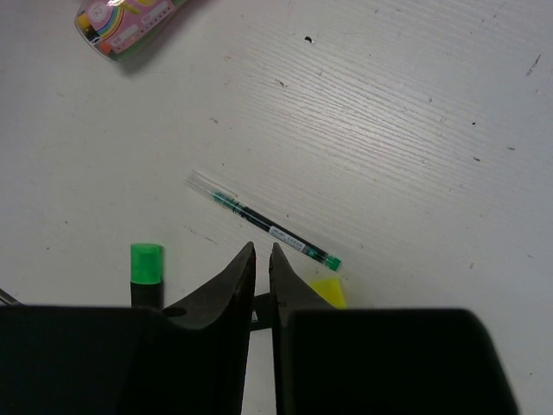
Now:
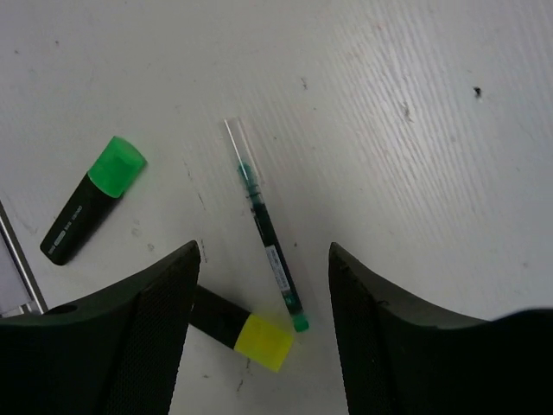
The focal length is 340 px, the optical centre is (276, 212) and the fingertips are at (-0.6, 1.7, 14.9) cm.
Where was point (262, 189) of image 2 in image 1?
[239, 199]
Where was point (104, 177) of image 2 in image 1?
[142, 274]
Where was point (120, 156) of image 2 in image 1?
[142, 251]
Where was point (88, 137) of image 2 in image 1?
[119, 262]
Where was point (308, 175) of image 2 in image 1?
[257, 167]
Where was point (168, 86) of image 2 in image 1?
[142, 190]
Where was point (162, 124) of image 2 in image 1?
[154, 215]
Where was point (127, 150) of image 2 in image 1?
[144, 246]
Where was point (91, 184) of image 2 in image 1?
[137, 285]
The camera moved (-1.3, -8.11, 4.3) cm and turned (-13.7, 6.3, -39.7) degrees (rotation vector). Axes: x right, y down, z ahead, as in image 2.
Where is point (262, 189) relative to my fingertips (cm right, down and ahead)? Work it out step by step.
Match in image 1: (239, 199)
Lens distortion: small
Without the rotation = (239, 199) rotated by (13.7, -6.3, 39.7) degrees = (247, 85)
Disparity in y = 85 - 189 = -104 px
Pixels from centre = 85 - 212 = -127 px
Depth = (focal length * move down - pixels from centre * move ahead) / disparity = (340 * (-8.11) - (-127) * 4.3) / (-104) = (-2757.4 - (-546.1)) / (-104) = -2211.3 / (-104) = 21.3 cm
Right of the camera = (x - centre x) * depth / focal length = (262 - 276) * 21.3 / 340 = -0.9 cm
Down from the camera = (y - centre y) * depth / focal length = (189 - 212) * 21.3 / 340 = -1.4 cm
From the fingertips = (right, down, depth) - fingertips = (-0.9, -1.4, 21.3) - (-0.6, 1.7, 14.9) = (-0.3, -3.1, 6.4) cm
Would the fingertips close on that exact spot? no
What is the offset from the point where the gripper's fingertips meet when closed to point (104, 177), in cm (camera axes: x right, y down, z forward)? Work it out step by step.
Match in image 1: (142, 274)
Lens distortion: small
Without the rotation = (142, 274) rotated by (13.7, -6.3, 39.7) degrees = (115, 79)
Disparity in y = 79 - 177 = -98 px
Pixels from centre = 79 - 212 = -133 px
Depth = (focal length * move down - pixels from centre * move ahead) / disparity = (340 * (-8.11) - (-133) * 4.3) / (-98) = (-2757.4 - (-571.9)) / (-98) = -2185.5 / (-98) = 22.3 cm
Right of the camera ≈ -11.5 cm
Down from the camera ≈ -2.3 cm
From the fingertips = (right, down, depth) - fingertips = (-11.5, -2.3, 22.3) - (-0.6, 1.7, 14.9) = (-10.9, -4.0, 7.4) cm
Would the fingertips close on that exact spot? no
